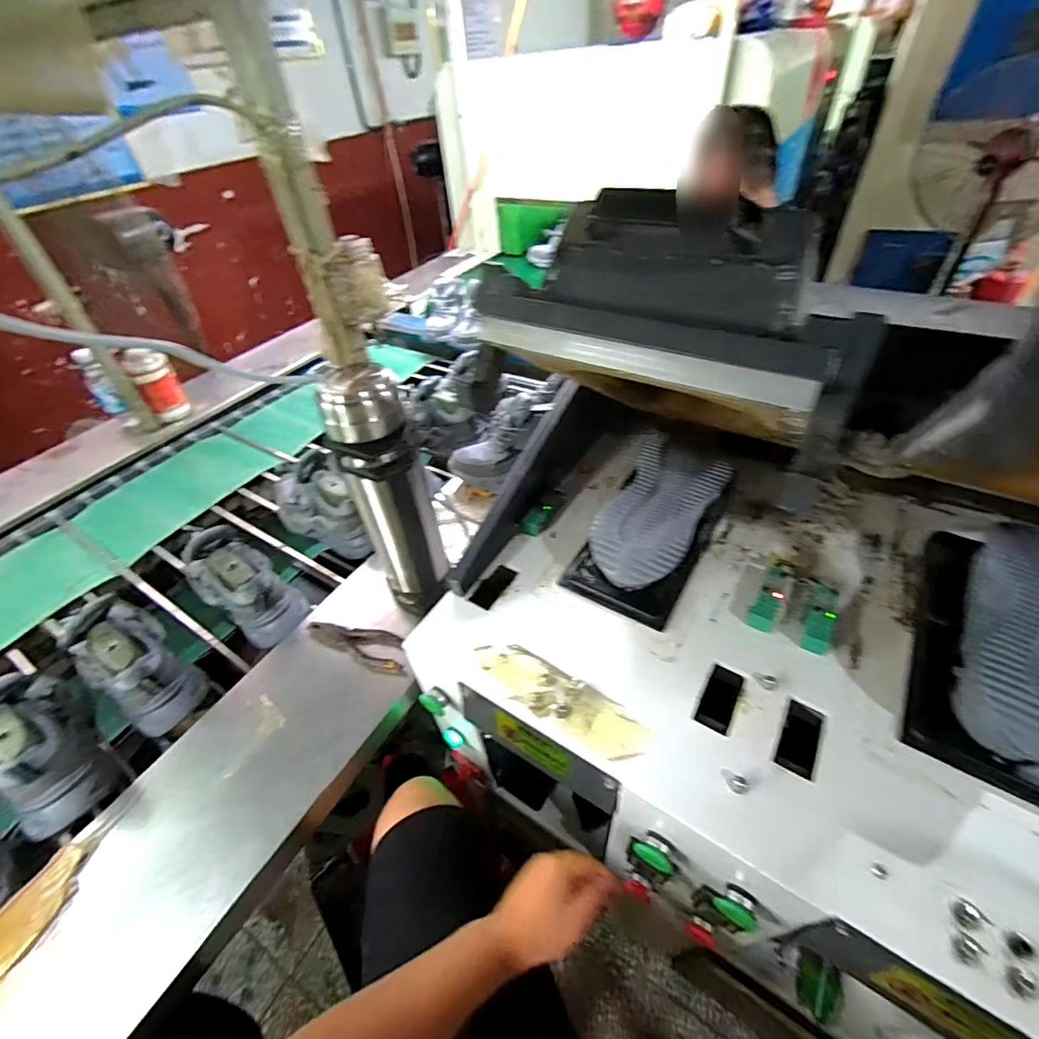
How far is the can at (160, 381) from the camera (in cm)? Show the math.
Edge pixels: (137, 347), (177, 421)
Real size ≈ 21.7 cm
Apparent size = √((177 - 137)² + (421 - 347)²) = 84 px
Focal length ≈ 480 px
Depth = focal length · real size / apparent size = 480 · 21.7 / 84 = 124.0 cm
